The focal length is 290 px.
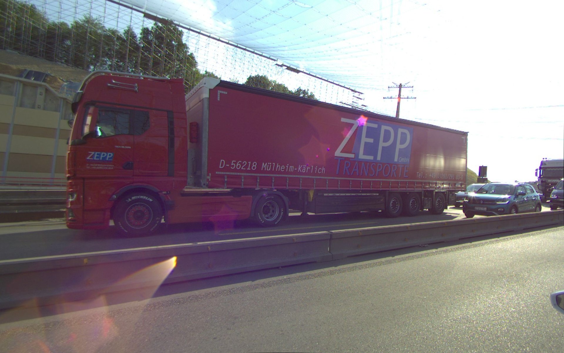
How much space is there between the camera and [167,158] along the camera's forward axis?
7229mm

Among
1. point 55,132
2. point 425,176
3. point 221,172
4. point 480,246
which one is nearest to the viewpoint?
point 480,246

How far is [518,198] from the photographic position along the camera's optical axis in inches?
475

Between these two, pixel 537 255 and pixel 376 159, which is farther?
pixel 376 159

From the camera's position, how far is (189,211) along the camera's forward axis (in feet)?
24.6

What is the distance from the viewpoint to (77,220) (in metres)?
6.31

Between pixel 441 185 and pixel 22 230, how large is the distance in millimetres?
15547

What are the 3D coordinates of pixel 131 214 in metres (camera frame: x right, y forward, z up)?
(-3.58, 6.79, -0.82)

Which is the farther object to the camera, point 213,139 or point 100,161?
point 213,139

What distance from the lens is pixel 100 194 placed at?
6502 millimetres

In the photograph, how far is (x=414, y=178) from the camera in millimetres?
12769

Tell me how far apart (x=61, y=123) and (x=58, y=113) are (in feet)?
4.63

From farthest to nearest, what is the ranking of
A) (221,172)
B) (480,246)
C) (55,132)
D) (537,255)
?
(55,132), (221,172), (480,246), (537,255)

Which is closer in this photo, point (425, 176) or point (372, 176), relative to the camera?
point (372, 176)

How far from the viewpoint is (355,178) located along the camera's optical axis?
10.7 metres

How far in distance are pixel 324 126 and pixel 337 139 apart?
75 cm

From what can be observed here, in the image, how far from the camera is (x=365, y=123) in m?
11.0

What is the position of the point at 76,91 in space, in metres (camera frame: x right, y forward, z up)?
(-4.71, 6.56, 1.90)

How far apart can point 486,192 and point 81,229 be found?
14425 mm

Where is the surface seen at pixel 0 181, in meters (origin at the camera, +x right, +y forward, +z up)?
(-37.22, 37.91, -0.39)

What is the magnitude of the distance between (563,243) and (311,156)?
22.6 ft

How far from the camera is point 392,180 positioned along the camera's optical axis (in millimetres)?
11884

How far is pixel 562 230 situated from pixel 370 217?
583 cm
